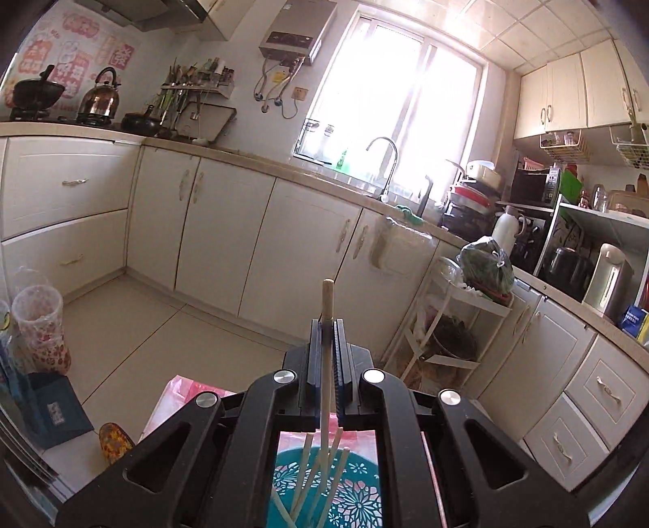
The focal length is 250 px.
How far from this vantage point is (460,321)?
986 millimetres

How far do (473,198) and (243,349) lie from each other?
4.531 ft

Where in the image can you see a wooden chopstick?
(327, 309)

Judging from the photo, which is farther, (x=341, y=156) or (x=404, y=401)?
(x=341, y=156)

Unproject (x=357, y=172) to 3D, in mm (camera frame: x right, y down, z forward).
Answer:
(219, -572, 1483)

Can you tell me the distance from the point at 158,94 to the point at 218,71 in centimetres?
46.3

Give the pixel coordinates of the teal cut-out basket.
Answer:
[361, 483]

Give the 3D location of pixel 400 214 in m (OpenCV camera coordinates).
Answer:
(0.310, -0.197, 0.957)

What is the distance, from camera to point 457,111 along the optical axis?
4.421 ft

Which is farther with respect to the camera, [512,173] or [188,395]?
[512,173]

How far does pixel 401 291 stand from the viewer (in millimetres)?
1057

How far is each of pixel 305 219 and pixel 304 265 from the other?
18.9cm

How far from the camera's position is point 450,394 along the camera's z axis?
0.208 feet

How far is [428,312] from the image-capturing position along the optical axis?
0.933m

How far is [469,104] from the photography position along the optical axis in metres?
1.321

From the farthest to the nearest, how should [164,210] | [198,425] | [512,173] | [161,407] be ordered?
[512,173] → [164,210] → [161,407] → [198,425]

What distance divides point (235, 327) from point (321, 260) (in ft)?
1.788

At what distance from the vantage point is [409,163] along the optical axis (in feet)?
4.831

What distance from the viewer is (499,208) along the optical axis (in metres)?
1.222
